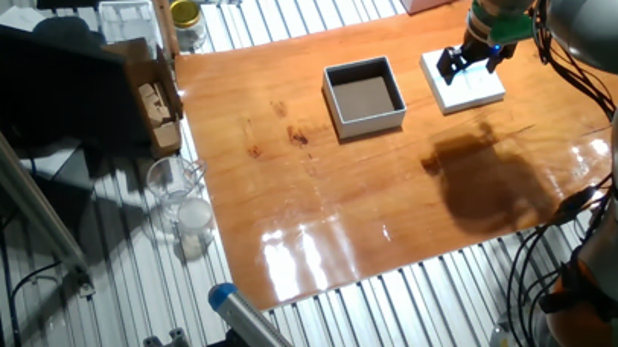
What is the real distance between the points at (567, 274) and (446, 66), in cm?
45.7
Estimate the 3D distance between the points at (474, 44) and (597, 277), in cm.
47.7
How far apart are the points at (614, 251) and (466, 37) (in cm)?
49.2
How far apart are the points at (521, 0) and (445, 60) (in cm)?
22.1
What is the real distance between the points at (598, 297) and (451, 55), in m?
0.508
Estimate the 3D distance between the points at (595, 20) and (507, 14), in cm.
28.5
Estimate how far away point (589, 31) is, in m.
0.845
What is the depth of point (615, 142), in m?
0.775
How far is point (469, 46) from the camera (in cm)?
122.6
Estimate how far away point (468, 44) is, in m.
1.228
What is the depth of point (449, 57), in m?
1.239
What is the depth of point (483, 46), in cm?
120.4
